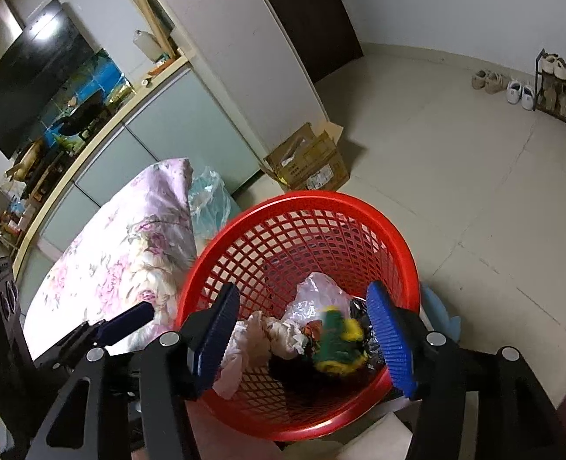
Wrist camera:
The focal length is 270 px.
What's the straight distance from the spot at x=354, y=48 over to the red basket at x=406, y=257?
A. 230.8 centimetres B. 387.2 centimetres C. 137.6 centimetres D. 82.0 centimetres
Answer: A
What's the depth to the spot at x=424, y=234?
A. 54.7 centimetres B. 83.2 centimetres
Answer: B
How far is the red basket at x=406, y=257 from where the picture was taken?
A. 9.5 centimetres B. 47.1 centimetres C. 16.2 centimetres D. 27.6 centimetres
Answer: C
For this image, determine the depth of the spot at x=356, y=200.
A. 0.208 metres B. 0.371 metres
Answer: A
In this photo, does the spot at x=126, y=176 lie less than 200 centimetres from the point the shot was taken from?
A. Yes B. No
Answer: A
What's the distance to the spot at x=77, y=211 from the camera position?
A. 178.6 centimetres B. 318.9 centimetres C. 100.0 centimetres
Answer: C
